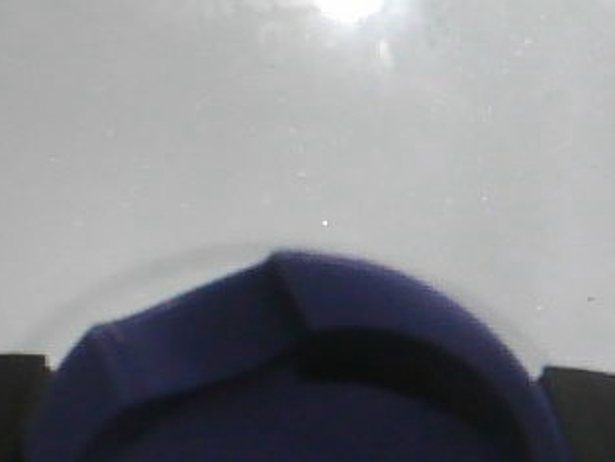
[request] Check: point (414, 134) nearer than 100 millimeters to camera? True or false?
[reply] false
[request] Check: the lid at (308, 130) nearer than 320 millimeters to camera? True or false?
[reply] true
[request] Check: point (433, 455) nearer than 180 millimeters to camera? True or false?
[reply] true
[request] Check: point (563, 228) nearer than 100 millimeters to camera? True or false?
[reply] false
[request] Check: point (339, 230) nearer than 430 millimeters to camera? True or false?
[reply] true
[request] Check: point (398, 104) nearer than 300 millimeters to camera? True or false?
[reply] true
